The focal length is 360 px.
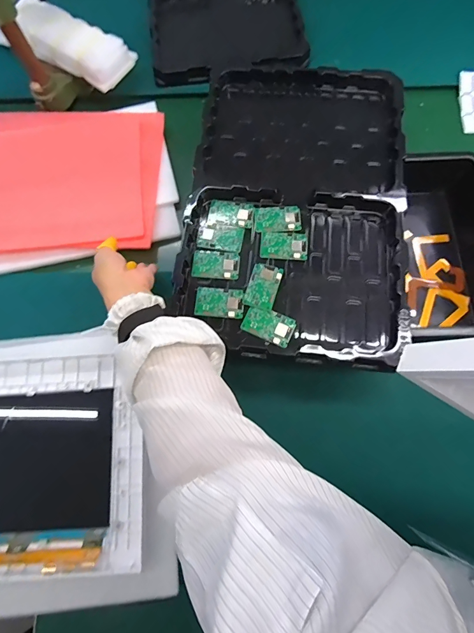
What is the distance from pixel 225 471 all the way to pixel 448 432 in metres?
0.33

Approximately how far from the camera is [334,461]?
0.47 metres

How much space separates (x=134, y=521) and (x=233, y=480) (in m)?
0.25

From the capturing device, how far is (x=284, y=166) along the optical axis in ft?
1.77

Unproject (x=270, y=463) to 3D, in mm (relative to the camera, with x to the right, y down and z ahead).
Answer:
(25, 109, 266)

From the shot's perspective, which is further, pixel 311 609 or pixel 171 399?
pixel 171 399

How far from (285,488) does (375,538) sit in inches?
3.01

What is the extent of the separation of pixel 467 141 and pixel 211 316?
1.883 ft

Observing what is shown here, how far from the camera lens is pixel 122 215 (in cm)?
61.0

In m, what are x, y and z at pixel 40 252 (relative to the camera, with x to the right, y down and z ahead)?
(-0.318, -0.104, 0.579)

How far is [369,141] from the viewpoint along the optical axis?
1.795 ft

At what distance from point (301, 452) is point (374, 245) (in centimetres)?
30.0

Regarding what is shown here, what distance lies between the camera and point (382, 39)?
86.7 centimetres

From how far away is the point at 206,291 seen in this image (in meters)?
0.49

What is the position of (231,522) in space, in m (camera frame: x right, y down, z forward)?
(-0.004, 0.136, 0.237)

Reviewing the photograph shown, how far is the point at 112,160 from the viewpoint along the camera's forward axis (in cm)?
62.2

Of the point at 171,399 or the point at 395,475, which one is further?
the point at 395,475

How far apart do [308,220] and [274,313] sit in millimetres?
148

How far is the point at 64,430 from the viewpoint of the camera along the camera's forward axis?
0.51 m

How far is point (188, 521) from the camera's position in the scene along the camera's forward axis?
261 millimetres

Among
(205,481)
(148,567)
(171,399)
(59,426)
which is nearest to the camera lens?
(205,481)

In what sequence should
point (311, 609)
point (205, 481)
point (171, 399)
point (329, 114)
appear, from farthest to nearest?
point (329, 114) → point (171, 399) → point (205, 481) → point (311, 609)

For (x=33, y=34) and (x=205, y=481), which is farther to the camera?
(x=33, y=34)
